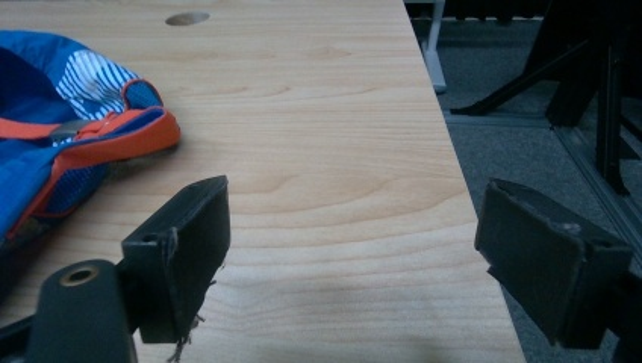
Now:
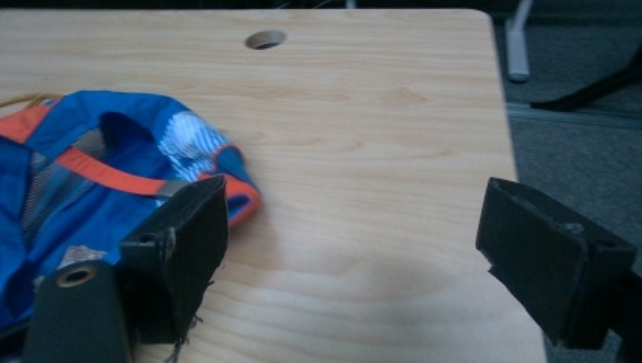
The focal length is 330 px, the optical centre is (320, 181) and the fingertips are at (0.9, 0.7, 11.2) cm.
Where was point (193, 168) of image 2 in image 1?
[101, 113]
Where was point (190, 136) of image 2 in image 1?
[94, 71]
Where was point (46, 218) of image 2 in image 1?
out of view
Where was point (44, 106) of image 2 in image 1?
out of view
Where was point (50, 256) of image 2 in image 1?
out of view
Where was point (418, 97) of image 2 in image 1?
[343, 52]
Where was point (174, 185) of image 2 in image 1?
[75, 124]
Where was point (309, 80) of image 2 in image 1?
[234, 46]
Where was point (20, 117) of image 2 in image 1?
out of view
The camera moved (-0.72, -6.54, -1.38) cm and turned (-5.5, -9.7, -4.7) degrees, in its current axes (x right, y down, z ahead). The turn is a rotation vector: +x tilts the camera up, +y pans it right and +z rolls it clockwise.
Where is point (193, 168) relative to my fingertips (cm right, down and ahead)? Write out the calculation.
Same point in image 1: (101, 113)
Lens distortion: small
With the camera's turn undone = (101, 113) rotated by (5.5, 9.7, 4.7) degrees = (176, 72)
Disparity in y = 72 - 168 = -96 px
Pixels from centre = 72 - 181 = -109 px
Depth = (focal length × move down - pixels from centre × move ahead) / disparity = (330 × (-6.54) - (-109) × (-1.38)) / (-96) = (-2158.2 - 150.42) / (-96) = -2308.62 / (-96) = 24.0 cm
Right of the camera = (x - centre x) × depth / focal length = (193 - 320) × 24.0 / 330 = -9.2 cm
Down from the camera = (y - centre y) × depth / focal length = (168 - 181) × 24.0 / 330 = -0.9 cm
Offset = (right, down, depth) - fingertips = (-9.2, -0.9, 24.0) - (0.9, 0.7, 11.2) = (-10.1, -1.6, 12.8) cm
Between the fingers? no
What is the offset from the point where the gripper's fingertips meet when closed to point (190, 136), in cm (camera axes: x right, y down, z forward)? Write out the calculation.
Same point in image 1: (94, 71)
Lens distortion: small
With the camera's turn undone = (94, 71) rotated by (5.5, 9.7, 4.7) degrees = (172, 31)
Disparity in y = 31 - 136 = -105 px
Pixels from centre = 31 - 181 = -150 px
Depth = (focal length × move down - pixels from centre × move ahead) / disparity = (330 × (-6.54) - (-150) × (-1.38)) / (-105) = (-2158.2 - 207) / (-105) = -2365.2 / (-105) = 22.5 cm
Right of the camera = (x - centre x) × depth / focal length = (190 - 320) × 22.5 / 330 = -8.9 cm
Down from the camera = (y - centre y) × depth / focal length = (136 - 181) × 22.5 / 330 = -3.1 cm
Offset = (right, down, depth) - fingertips = (-8.9, -3.1, 22.5) - (0.9, 0.7, 11.2) = (-9.8, -3.8, 11.3) cm
Between the fingers? no
